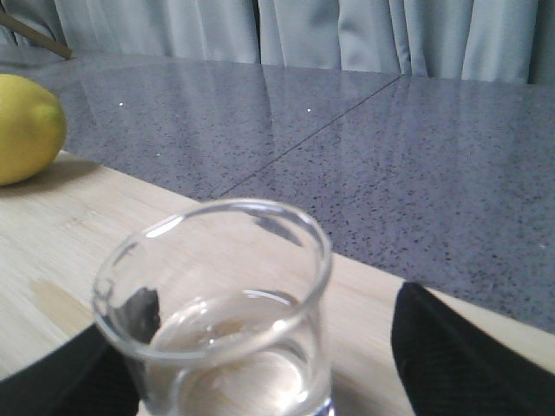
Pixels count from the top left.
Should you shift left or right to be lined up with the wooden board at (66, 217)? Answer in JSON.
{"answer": "left"}
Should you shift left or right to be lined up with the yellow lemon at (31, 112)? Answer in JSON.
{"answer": "left"}
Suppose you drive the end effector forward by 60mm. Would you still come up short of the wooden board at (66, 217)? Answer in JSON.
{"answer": true}
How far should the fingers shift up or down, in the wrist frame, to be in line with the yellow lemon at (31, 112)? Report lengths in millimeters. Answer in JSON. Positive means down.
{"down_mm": -31}
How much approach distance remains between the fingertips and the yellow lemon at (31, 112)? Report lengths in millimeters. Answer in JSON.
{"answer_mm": 149}
